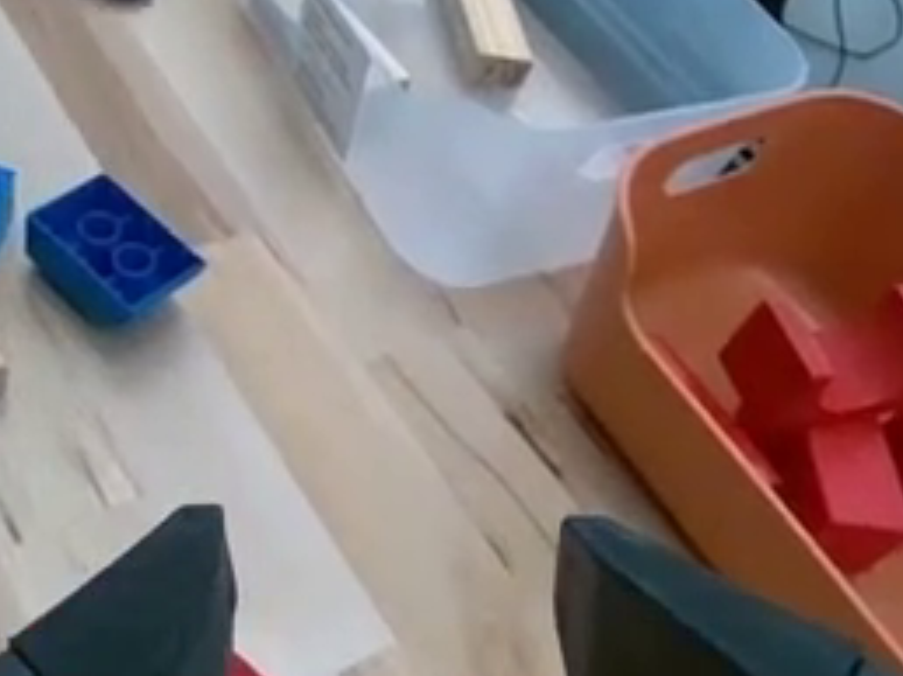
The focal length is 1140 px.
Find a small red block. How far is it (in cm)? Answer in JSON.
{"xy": [834, 464], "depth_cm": 34.7}
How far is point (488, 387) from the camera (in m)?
0.38
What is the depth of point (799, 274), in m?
0.43
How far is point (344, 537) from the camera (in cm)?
33.6
